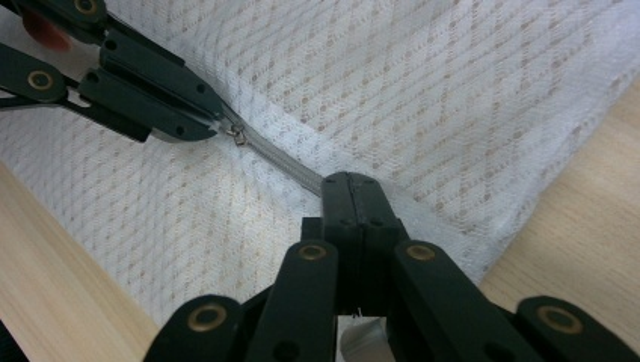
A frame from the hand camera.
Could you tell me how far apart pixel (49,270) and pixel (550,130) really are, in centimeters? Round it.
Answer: They're about 21 cm apart.
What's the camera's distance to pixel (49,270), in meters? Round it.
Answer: It's roughly 0.15 m from the lens.
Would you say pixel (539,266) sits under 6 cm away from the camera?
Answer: no
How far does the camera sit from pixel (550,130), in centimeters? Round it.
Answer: 9 cm.
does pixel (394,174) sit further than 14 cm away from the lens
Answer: no
